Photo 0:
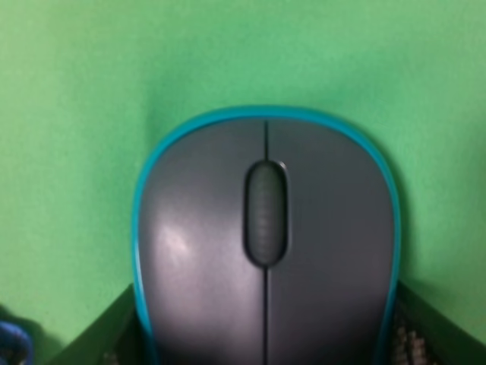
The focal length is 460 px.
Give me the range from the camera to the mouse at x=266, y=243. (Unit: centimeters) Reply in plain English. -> From the viewpoint of this photo, the mouse at x=266, y=243 is 9.8 cm away.
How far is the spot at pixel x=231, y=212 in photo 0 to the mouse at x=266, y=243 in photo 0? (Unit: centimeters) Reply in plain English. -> In the real scene, the spot at pixel x=231, y=212 in photo 0 and the mouse at x=266, y=243 in photo 0 are separated by 1.0 cm, point to point.
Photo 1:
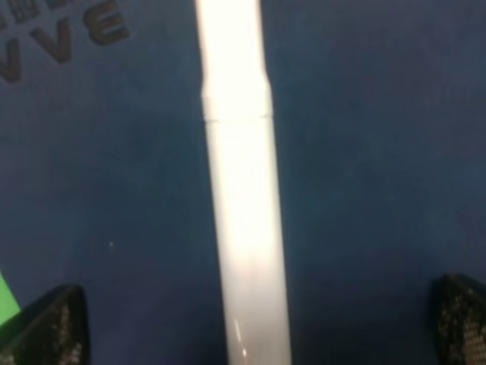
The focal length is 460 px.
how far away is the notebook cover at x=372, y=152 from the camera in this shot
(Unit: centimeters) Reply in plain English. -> The notebook cover at x=372, y=152 appears at a camera distance of 12.4 cm.
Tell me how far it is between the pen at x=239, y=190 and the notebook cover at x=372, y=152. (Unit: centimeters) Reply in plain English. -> The notebook cover at x=372, y=152 lies at a distance from the pen at x=239, y=190 of about 3.8 cm.
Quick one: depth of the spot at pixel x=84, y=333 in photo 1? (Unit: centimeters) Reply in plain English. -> Looking through the camera, the spot at pixel x=84, y=333 in photo 1 is about 11.7 cm away.
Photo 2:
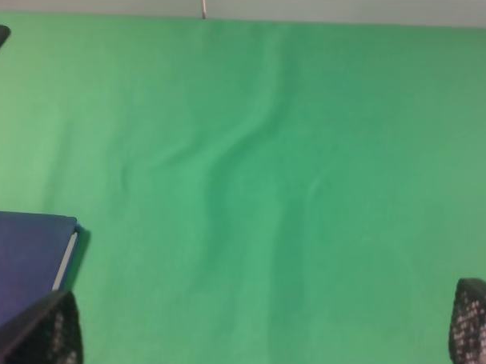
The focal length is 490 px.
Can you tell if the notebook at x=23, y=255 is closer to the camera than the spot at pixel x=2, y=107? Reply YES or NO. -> YES
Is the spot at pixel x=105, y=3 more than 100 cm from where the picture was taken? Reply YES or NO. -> NO
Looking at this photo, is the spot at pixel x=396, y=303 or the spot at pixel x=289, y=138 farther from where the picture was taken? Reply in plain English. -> Of the pair the spot at pixel x=396, y=303 and the spot at pixel x=289, y=138, the one farther out is the spot at pixel x=289, y=138.
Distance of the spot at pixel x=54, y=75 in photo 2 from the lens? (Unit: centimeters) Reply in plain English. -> The camera is separated from the spot at pixel x=54, y=75 in photo 2 by 58.1 cm.
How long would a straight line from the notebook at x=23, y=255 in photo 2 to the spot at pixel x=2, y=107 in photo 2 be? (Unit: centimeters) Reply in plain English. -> A string stretched from the notebook at x=23, y=255 in photo 2 to the spot at pixel x=2, y=107 in photo 2 would measure 21.3 cm.
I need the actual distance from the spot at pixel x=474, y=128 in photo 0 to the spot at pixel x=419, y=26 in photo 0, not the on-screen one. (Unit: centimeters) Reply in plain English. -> The distance separating the spot at pixel x=474, y=128 in photo 0 and the spot at pixel x=419, y=26 in photo 0 is roughly 3.0 cm.
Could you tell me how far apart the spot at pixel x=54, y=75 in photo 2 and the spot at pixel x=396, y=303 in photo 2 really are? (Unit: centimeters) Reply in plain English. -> The spot at pixel x=54, y=75 in photo 2 and the spot at pixel x=396, y=303 in photo 2 are 45.1 cm apart.
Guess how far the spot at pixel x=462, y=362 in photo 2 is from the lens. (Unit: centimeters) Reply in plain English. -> The distance between the camera and the spot at pixel x=462, y=362 in photo 2 comes out to 12.4 cm.
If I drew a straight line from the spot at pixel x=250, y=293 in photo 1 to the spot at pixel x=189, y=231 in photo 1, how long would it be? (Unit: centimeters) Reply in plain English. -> The segment joining the spot at pixel x=250, y=293 in photo 1 and the spot at pixel x=189, y=231 in photo 1 has a length of 2.3 cm.
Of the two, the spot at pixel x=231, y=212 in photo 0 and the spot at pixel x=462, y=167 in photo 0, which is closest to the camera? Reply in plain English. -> From the camera's viewpoint, the closer of the spot at pixel x=231, y=212 in photo 0 and the spot at pixel x=462, y=167 in photo 0 is the spot at pixel x=231, y=212 in photo 0.
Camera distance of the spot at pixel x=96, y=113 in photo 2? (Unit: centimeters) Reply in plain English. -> The distance from the camera to the spot at pixel x=96, y=113 in photo 2 is 54.0 cm.
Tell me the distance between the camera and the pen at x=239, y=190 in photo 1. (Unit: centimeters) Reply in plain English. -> From where the picture was taken, the pen at x=239, y=190 in photo 1 is about 11.4 cm away.
